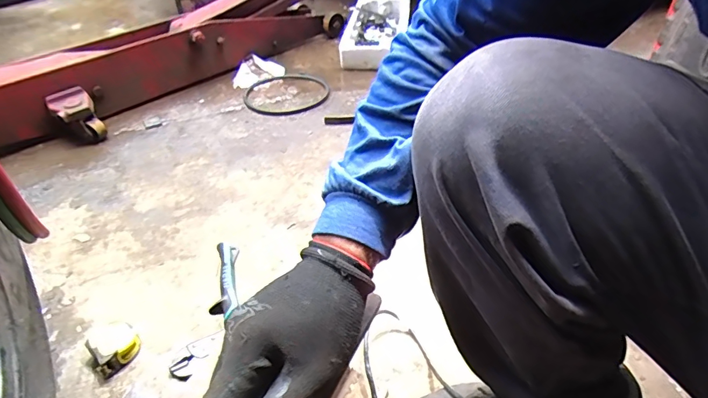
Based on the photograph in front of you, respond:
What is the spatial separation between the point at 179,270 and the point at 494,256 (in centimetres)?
70.3

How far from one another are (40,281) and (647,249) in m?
0.946

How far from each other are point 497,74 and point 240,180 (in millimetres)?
887

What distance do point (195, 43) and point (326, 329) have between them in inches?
55.29

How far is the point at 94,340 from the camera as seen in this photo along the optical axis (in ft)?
2.197

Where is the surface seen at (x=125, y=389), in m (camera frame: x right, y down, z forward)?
(-0.343, 0.285, 0.643)

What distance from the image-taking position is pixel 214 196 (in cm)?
100.7

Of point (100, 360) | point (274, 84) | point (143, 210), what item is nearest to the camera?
point (100, 360)

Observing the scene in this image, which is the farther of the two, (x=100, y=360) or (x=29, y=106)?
(x=29, y=106)

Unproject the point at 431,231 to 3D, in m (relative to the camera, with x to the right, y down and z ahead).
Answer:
(0.059, 0.024, 0.325)

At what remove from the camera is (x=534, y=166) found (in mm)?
242

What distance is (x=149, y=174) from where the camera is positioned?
1.077 metres

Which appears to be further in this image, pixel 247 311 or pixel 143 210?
pixel 143 210

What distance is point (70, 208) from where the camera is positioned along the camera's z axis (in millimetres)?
975

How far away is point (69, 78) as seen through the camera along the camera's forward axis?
1.173m

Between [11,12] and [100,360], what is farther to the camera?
[11,12]

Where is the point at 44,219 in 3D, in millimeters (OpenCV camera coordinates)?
(-675, 45, 937)

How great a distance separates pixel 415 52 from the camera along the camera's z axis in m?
0.353

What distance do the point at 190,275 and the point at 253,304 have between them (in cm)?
57.1

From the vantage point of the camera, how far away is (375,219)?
1.106 ft

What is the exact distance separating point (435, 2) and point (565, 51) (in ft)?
0.447

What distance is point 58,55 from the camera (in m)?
1.183

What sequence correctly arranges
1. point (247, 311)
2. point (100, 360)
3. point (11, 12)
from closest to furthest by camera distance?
1. point (247, 311)
2. point (100, 360)
3. point (11, 12)
